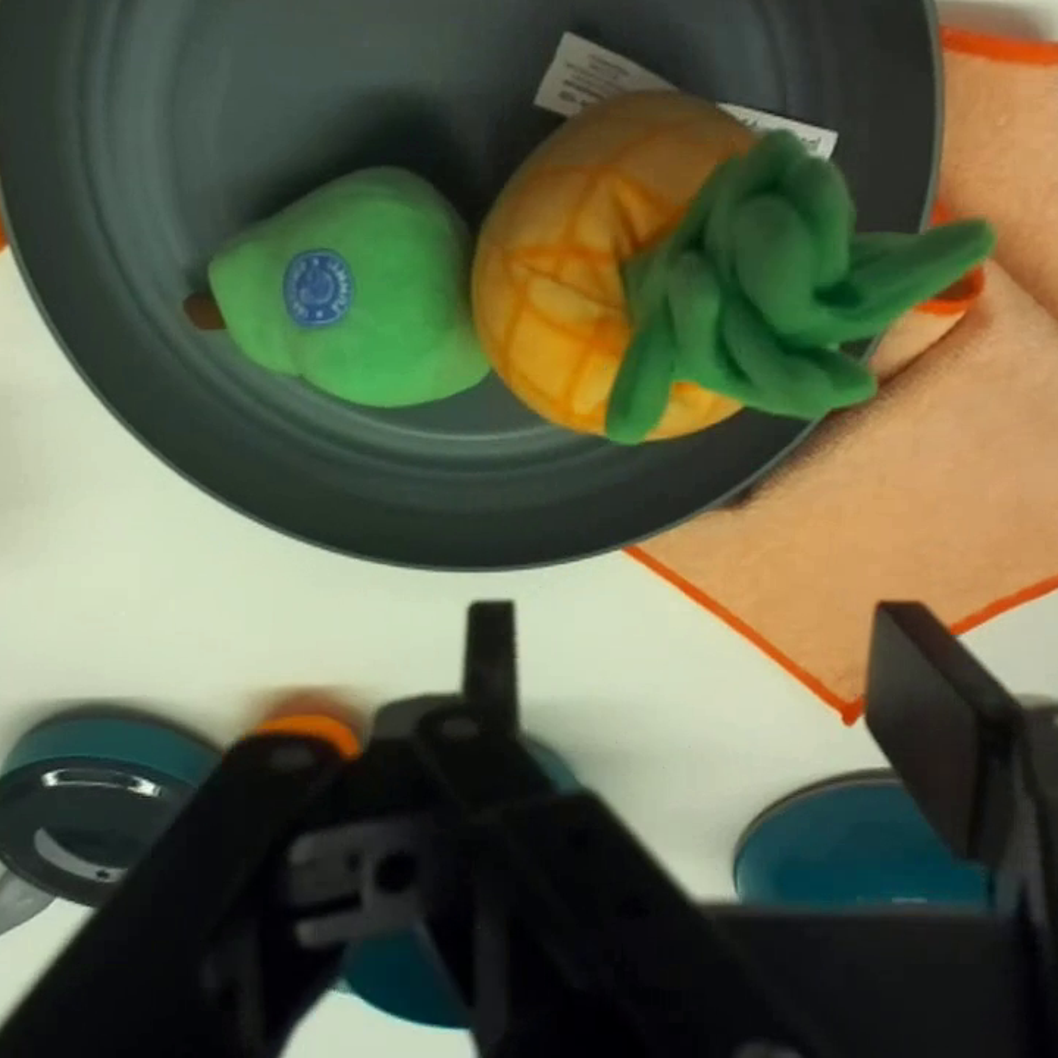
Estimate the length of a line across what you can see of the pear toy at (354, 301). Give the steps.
Real span ≈ 6.0 cm
Edges: (311, 193), (397, 407)
Span in the image = √((397 - 311)² + (407 - 193)²) = 231 px
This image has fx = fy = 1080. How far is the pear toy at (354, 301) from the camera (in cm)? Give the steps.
Distance from the camera = focal length × real span / span in the image = 1080 × 6.0 / 231 = 28.1 cm
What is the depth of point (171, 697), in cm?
46.0
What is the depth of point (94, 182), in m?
0.309
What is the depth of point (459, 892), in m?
0.114
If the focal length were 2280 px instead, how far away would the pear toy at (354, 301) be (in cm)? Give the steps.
Distance from the camera = focal length × real span / span in the image = 2280 × 6.0 / 231 = 59.2 cm
